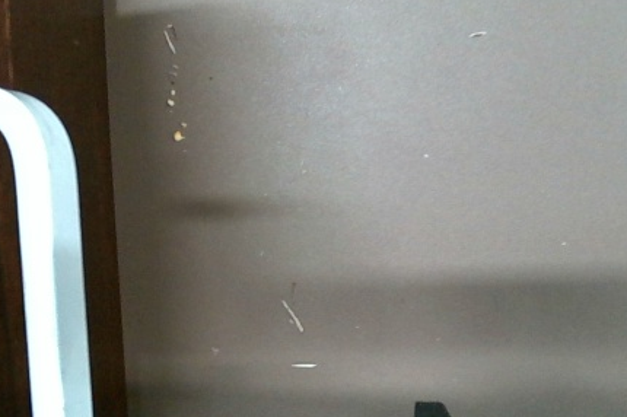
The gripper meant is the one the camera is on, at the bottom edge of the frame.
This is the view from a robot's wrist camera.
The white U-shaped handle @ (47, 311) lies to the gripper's left.
